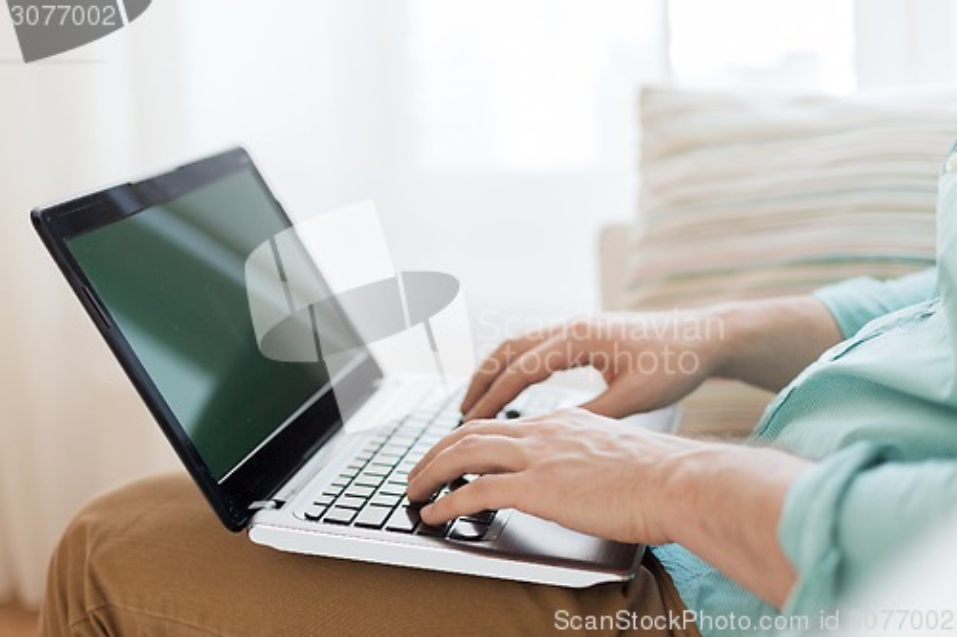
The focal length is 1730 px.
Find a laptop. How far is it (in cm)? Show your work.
Location: (274, 402)
Edge pixels: (44, 207), (584, 586)
Apparent span = sqrt((584 - 44)^2 + (586 - 207)^2) = 660 px
Actual span: about 49.1 cm
Depth = focal length * actual span / apparent span = 1730 * 49.1 / 660 = 128.7 cm
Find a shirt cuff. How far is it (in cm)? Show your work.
Location: (820, 525)
Edge pixels: (795, 613), (845, 448)
Apparent span = sqrt((845 - 795)^2 + (613 - 448)^2) = 172 px
Actual span: about 10.1 cm
Depth = focal length * actual span / apparent span = 1730 * 10.1 / 172 = 101.6 cm
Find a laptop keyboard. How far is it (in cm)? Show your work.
Location: (389, 479)
Edge pixels: (322, 523), (510, 414)
Apparent span = sqrt((510 - 322)^2 + (523 - 414)^2) = 217 px
Actual span: about 16.0 cm
Depth = focal length * actual span / apparent span = 1730 * 16.0 / 217 = 127.6 cm
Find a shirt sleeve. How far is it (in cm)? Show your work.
Location: (875, 297)
Edge pixels: (827, 308), (934, 284)
Apparent span = sqrt((934 - 827)^2 + (308 - 284)^2) = 110 px
Actual span: about 9.1 cm
Depth = focal length * actual span / apparent span = 1730 * 9.1 / 110 = 143.1 cm
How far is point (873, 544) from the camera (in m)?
1.007
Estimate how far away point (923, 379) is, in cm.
113.7
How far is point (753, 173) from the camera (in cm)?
164.5
